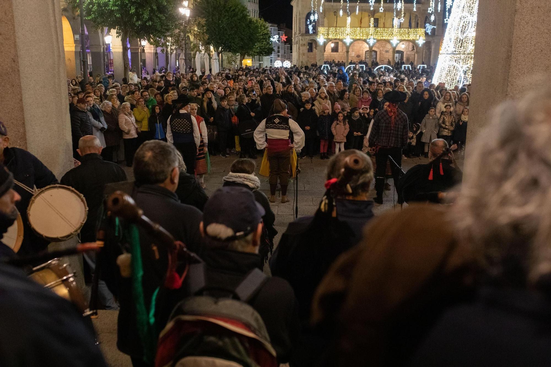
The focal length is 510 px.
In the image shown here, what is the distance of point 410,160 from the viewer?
42.6 ft

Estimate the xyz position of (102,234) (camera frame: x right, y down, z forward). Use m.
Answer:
(-0.93, 0.27, 2.77)

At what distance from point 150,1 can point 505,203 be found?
23486 mm

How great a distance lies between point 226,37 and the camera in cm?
4184

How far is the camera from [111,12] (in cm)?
2203

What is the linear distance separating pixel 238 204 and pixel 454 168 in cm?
395

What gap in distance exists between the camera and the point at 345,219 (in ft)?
9.55

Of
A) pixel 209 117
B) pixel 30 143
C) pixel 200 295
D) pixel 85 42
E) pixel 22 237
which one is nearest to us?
pixel 200 295

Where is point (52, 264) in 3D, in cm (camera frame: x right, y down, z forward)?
(-114, 42, 264)

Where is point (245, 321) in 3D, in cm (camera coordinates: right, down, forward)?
(-12, 54, 201)

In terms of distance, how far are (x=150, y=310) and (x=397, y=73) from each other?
123 ft

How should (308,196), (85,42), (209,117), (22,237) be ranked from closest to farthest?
1. (22,237)
2. (308,196)
3. (209,117)
4. (85,42)

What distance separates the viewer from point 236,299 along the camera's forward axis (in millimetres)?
2127

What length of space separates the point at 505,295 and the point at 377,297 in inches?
10.4

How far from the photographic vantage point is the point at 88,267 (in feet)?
15.8

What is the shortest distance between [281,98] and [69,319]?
42.7ft

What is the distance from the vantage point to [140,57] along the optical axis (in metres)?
31.8

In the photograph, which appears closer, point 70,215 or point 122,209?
point 122,209

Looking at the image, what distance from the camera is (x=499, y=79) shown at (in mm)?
4297

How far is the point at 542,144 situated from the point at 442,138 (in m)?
12.5

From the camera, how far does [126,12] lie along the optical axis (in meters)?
22.2

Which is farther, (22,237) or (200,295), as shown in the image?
(22,237)

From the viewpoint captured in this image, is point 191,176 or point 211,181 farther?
point 211,181
